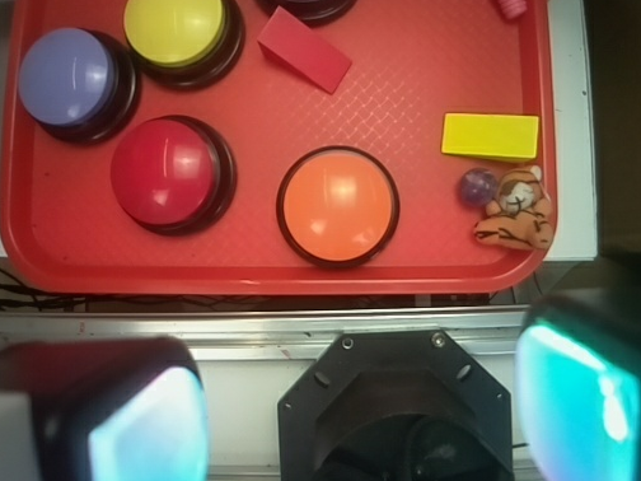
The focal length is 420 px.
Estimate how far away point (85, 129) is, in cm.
29.5
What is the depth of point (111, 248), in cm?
30.5
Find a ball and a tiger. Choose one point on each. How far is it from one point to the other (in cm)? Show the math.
Ball: pixel (480, 186), depth ~ 29.3 cm
Tiger: pixel (518, 211), depth ~ 28.9 cm
Difference in the image plane ~ 3.1 cm
Depth difference = 29.3 - 28.9 = 0.4 cm
Straight-line distance = sqrt(difference in the image plane**2 + depth difference**2) = sqrt(3.1**2 + 0.4**2) = 3.1 cm
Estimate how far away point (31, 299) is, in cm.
30.4
